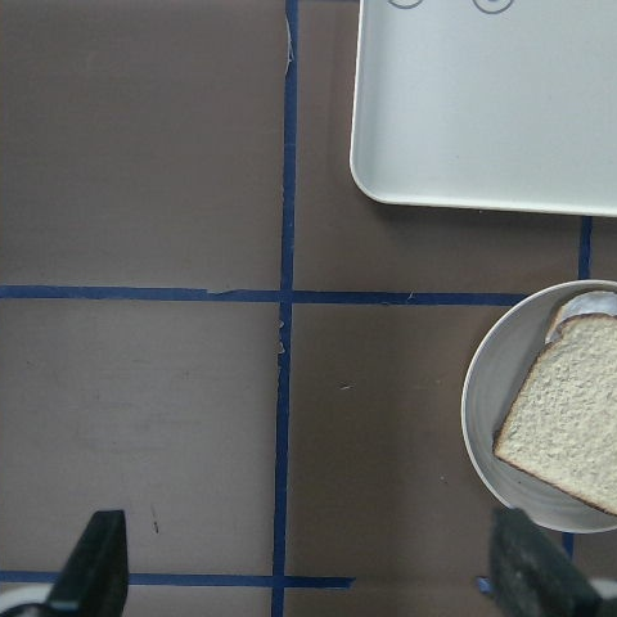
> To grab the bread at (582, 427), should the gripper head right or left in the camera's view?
Right
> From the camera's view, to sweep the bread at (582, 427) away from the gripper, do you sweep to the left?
No
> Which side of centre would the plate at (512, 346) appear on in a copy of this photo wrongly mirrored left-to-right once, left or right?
Left
